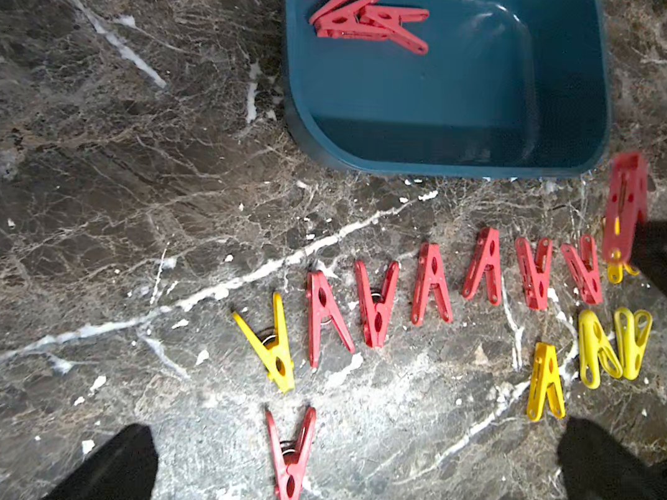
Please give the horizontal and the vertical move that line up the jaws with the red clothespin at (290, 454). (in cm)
left by 3.9 and down by 16.2

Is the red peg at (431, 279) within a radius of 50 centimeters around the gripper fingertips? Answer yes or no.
yes

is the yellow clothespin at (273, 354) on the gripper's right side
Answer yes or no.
no

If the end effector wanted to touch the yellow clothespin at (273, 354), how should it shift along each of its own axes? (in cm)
left by 4.8, down by 10.5 and forward by 12.6

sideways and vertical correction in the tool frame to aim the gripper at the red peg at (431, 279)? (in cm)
right by 5.7 and down by 9.5

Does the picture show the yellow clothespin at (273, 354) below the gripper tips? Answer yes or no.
no

